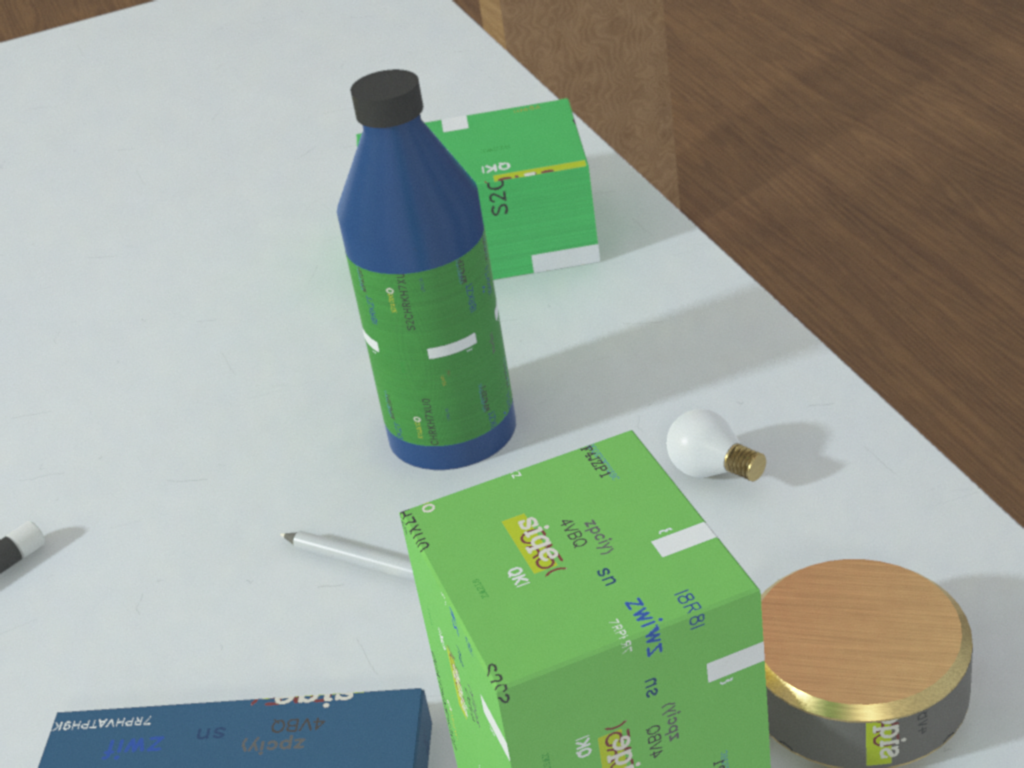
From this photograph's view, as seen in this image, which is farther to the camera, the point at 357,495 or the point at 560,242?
the point at 560,242

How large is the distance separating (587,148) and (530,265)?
148 mm

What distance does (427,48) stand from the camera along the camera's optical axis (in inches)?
46.32

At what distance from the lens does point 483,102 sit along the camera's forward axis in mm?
1091

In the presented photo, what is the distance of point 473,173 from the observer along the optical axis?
87.7 centimetres

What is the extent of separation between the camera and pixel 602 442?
438 mm

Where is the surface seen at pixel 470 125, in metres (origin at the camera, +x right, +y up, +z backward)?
(-0.024, 0.150, -0.924)

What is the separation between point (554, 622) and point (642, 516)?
0.043 meters

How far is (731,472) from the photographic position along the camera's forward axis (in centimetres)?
72.3

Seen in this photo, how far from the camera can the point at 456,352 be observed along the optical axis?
0.734 m

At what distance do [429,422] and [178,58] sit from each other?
1.911ft

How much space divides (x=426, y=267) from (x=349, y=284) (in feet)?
0.737

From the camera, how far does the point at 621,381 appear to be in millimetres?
810

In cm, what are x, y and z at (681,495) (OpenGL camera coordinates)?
(4.4, -2.9, -41.6)

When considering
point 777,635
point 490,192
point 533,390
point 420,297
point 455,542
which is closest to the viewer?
point 455,542

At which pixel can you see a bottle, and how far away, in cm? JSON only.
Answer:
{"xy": [423, 284], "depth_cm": 70.9}

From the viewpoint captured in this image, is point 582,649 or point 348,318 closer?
point 582,649

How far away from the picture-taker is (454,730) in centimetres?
46.5
